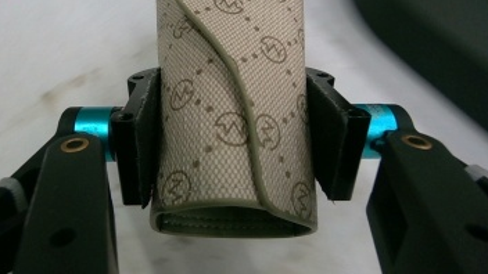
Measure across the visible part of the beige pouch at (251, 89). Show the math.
Physical size ~ 4.3 cm
Opposite edges: (162, 89), (304, 89)
Apparent size = 304 - 162 = 142 px
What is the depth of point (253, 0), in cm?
9.2
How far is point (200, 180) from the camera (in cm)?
7.5
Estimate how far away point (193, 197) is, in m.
0.074
